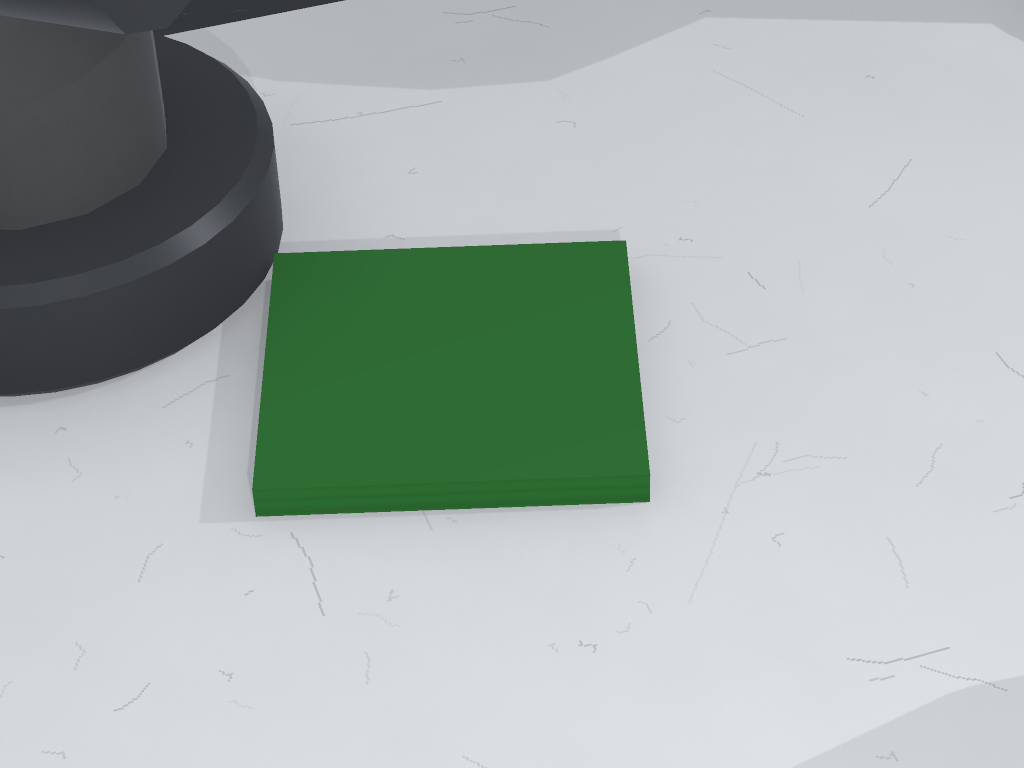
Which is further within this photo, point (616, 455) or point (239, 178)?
point (239, 178)

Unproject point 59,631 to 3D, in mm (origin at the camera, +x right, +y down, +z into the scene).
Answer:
(-103, 56, 532)

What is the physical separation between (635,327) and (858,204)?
83 millimetres

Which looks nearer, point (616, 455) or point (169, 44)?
point (616, 455)

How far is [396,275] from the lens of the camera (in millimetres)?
618

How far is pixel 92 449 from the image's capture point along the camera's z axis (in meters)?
0.581

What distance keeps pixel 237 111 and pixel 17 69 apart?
3.19 inches

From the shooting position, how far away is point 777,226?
64.5 centimetres

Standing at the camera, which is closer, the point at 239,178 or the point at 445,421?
the point at 445,421

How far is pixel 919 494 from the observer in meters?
0.559

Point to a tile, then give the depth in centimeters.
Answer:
(450,380), 58.4 centimeters

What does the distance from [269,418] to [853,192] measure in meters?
0.187

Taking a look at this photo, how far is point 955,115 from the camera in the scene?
685mm

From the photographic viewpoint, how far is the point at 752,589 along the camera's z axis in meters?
0.536

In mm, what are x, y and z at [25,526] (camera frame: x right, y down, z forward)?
(-117, 34, 560)

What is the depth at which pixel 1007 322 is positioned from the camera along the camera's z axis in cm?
60.9

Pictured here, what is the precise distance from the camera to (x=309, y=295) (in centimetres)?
61.3

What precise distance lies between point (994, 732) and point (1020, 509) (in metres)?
0.072
